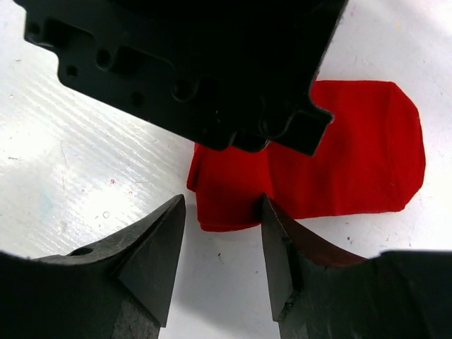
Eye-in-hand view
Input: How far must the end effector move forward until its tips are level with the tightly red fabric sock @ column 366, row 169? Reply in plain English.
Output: Around 2.4 centimetres to go.
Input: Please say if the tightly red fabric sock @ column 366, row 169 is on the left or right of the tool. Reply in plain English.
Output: Right.
